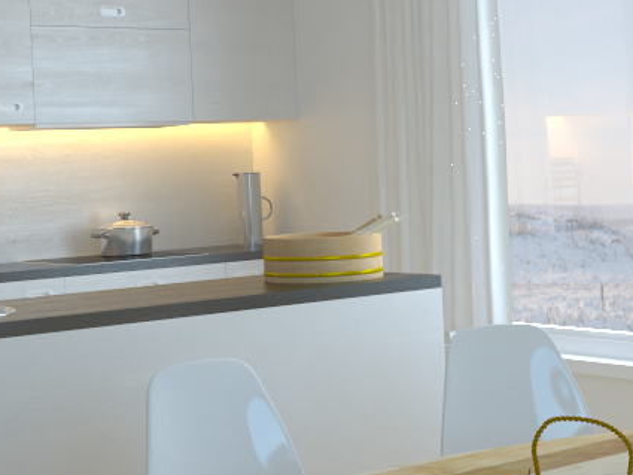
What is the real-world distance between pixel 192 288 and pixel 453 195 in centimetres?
168

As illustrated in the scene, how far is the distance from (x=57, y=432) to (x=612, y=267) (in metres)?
2.49

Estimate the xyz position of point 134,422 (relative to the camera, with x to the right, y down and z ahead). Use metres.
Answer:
(-0.48, 0.49, 3.47)

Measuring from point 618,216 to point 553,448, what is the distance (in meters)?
2.53

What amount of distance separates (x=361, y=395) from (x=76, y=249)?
244 centimetres

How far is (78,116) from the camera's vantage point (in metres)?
5.59

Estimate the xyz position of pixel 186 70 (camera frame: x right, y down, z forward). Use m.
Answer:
(-0.59, -0.76, 5.93)

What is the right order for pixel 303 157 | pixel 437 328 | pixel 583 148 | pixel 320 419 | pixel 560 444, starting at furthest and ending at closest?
1. pixel 303 157
2. pixel 583 148
3. pixel 437 328
4. pixel 320 419
5. pixel 560 444

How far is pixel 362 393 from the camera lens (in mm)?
3961

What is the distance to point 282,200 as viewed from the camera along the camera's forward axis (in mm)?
6472

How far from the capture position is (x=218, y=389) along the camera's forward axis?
279cm

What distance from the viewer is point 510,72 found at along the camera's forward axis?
5.38 m

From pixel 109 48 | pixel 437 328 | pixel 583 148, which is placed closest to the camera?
pixel 437 328

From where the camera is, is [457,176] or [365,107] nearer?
[457,176]

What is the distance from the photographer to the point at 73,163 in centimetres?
601

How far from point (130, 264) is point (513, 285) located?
1579 mm

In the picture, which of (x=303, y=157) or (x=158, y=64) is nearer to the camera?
(x=158, y=64)

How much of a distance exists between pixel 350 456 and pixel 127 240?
2.25 metres

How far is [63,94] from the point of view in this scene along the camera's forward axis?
5.54 m

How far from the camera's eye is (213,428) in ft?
9.09

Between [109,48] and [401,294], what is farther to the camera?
[109,48]

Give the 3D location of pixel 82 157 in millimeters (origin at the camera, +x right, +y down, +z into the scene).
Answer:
(-1084, -372, 6037)

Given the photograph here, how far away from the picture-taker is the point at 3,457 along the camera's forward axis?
3.24 m
